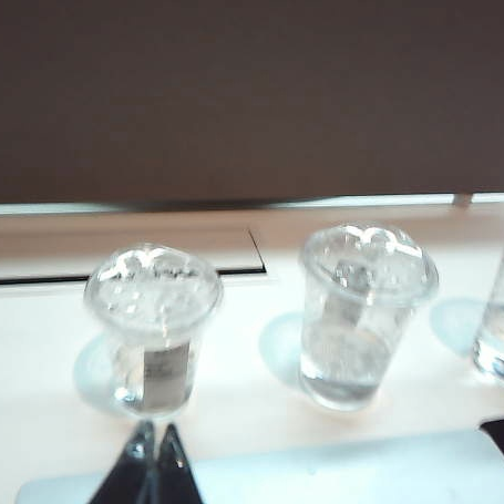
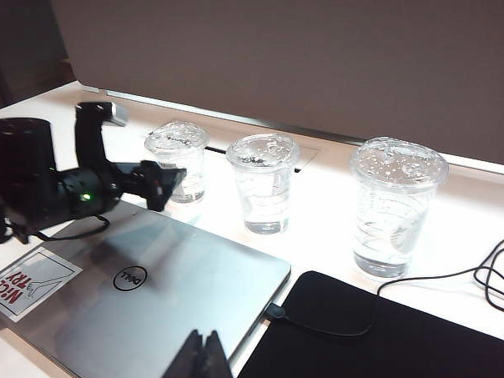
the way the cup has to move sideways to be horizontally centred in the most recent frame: left.
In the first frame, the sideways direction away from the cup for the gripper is right.
